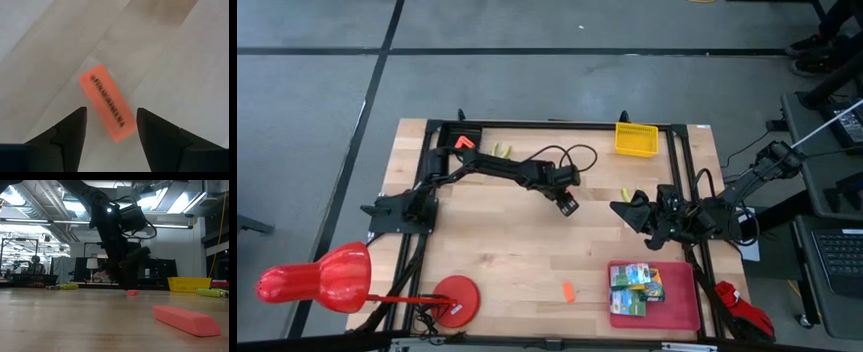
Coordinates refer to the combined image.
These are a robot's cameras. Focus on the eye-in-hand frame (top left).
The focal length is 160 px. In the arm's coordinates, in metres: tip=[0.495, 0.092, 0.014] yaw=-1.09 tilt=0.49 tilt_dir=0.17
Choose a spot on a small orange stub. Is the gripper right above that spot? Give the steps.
Small orange stub: at (107, 102)
Where the gripper would land: (109, 113)
Offset right in the image ~ -0.001 m
Offset up in the image ~ 0.009 m
Image right, in the arm's axes = (cos(yaw), sin(yaw)) = (cos(-1.09), sin(-1.09)) = (0.462, -0.887)
Image up, in the arm's axes = (-sin(yaw), cos(yaw)) = (0.887, 0.462)
Move = offset right * image right + offset up * image up = -0.001 * (0.462, -0.887) + 0.009 * (0.887, 0.462) = (0.008, 0.005) m
Goal = tip + move = (0.495, 0.092) + (0.008, 0.005) = (0.503, 0.097) m
Distance to move = sqrt(0.008**2 + 0.005**2) = 0.009 m
Lined up (within 0.02 m)? 0.009 < 0.02, so yes
